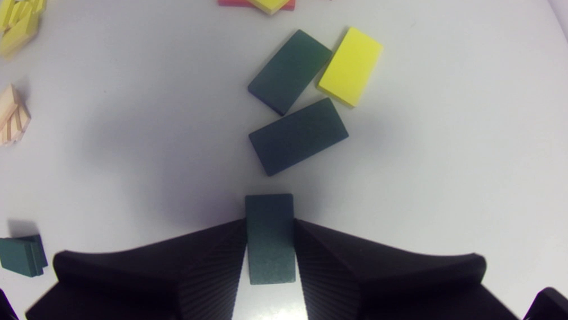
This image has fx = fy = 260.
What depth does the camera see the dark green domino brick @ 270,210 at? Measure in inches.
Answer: 5 inches
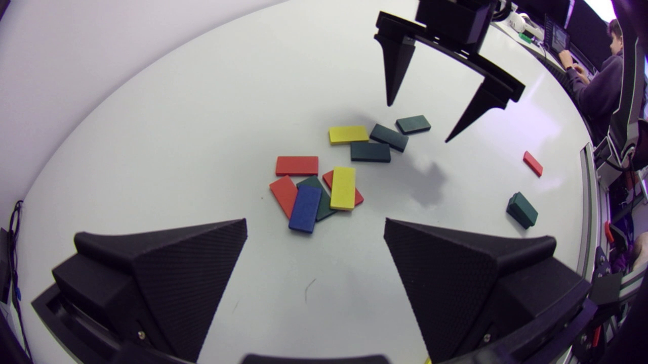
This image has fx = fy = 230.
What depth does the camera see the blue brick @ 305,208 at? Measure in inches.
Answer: 8 inches
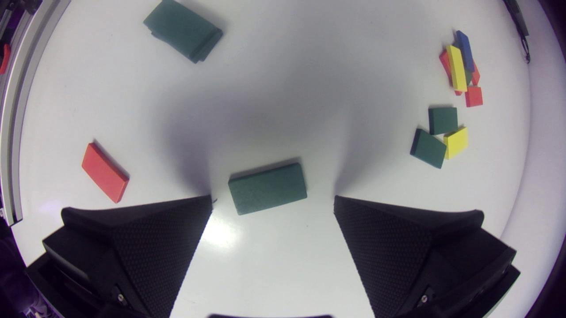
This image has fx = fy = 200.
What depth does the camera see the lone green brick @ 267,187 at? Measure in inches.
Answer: 4 inches
